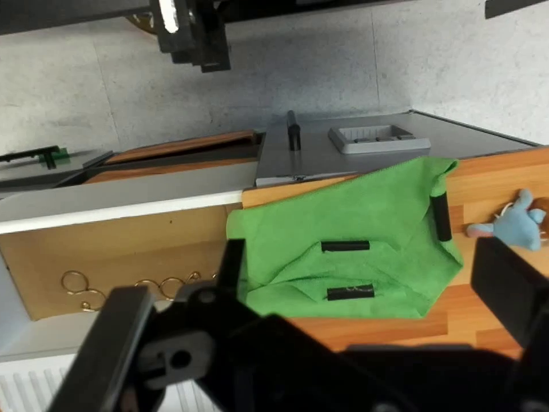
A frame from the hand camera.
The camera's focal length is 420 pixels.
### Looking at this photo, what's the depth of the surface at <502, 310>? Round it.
14 centimetres.

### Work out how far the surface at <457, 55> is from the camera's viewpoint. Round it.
96 centimetres.

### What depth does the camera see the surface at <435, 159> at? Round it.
42 centimetres.

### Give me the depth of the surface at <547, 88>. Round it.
98 centimetres.

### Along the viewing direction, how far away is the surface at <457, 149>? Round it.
47 centimetres.

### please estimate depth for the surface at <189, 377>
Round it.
12 centimetres.

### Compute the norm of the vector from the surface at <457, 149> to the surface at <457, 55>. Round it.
61 centimetres.

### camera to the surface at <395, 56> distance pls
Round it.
97 centimetres.

